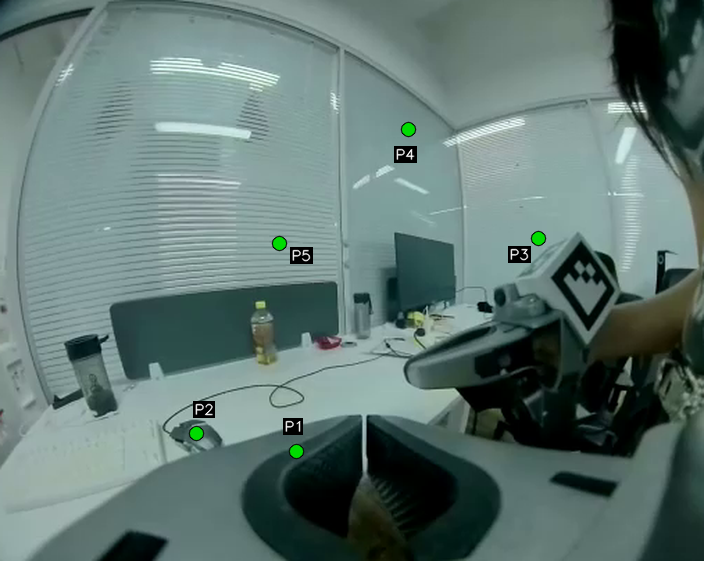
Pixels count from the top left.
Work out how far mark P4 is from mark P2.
around 177.5 cm
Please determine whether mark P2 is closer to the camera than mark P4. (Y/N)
Y
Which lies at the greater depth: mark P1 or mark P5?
mark P5
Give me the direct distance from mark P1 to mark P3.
around 188.3 cm
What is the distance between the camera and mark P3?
around 124.7 cm
